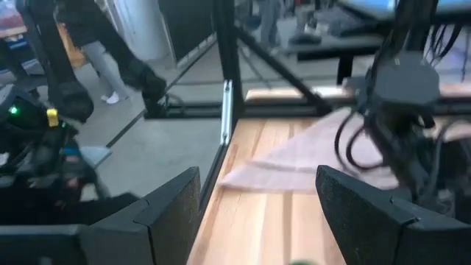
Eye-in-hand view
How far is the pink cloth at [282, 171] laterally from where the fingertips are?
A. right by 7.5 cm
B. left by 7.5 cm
A. right by 7.5 cm
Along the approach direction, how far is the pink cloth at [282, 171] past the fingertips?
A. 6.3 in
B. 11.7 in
B. 11.7 in
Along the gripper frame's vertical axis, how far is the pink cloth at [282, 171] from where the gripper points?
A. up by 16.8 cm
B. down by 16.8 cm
B. down by 16.8 cm
